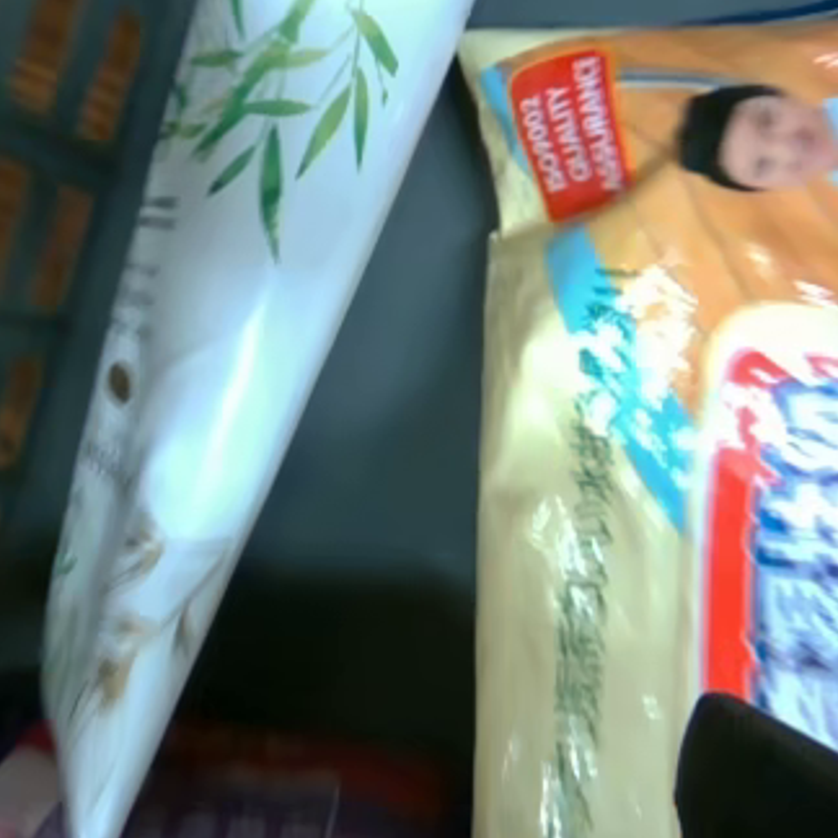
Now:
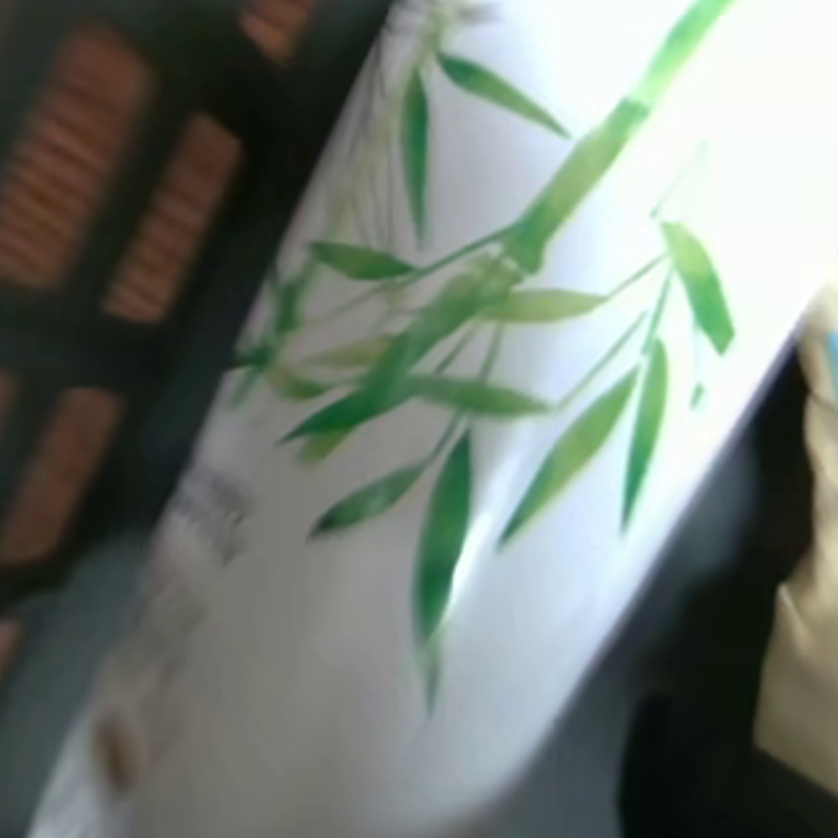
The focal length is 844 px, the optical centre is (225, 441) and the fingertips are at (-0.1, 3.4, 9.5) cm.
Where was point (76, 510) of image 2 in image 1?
[71, 275]
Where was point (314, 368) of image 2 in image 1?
[199, 117]
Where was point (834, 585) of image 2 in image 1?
[508, 214]
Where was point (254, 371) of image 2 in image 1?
[171, 137]
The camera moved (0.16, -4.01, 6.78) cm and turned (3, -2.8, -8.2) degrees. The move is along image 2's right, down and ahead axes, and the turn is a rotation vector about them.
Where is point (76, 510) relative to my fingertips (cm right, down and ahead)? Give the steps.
Same point in image 1: (71, 275)
Lens distortion: small
With the camera's turn undone = (71, 275) rotated by (-3, 2.8, 8.2) degrees = (136, 304)
Parallax in y = 304 - 510 = -206 px
Pixels from centre = 304 - 441 = -137 px
Depth = (focal length × move down - pixels from centre × move ahead) / parallax = (844 × (-4.01) - (-137) × 6.78) / (-206) = (-3384.44 - (-928.86)) / (-206) = -2455.58 / (-206) = 11.9 cm
Right of the camera = (x - centre x) × depth / focal length = (76 - 225) × 11.9 / 844 = -2.1 cm
Down from the camera = (y - centre y) × depth / focal length = (510 - 441) × 11.9 / 844 = 1.0 cm
Offset = (right, down, depth) - fingertips = (-2.1, 1.0, 11.9) - (-0.1, 3.4, 9.5) = (-2.0, -2.4, 2.4) cm
Is that point where the fingertips would close? no
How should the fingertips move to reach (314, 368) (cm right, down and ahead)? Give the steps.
Same point in image 1: (199, 117)
Lens distortion: small
With the camera's turn undone = (199, 117) rotated by (-3, 2.8, 8.2) degrees = (283, 169)
Parallax in y = 169 - 368 = -199 px
Pixels from centre = 169 - 441 = -272 px
Depth = (focal length × move down - pixels from centre × move ahead) / parallax = (844 × (-4.01) - (-272) × 6.78) / (-199) = (-3384.44 - (-1844.16)) / (-199) = -1540.28 / (-199) = 7.7 cm
Right of the camera = (x - centre x) × depth / focal length = (314 - 225) × 7.7 / 844 = 0.8 cm
Down from the camera = (y - centre y) × depth / focal length = (368 - 441) × 7.7 / 844 = -0.7 cm
Offset = (right, down, depth) - fingertips = (0.8, -0.7, 7.7) - (-0.1, 3.4, 9.5) = (0.9, -4.1, -1.8) cm
Is that point where the fingertips would close? no
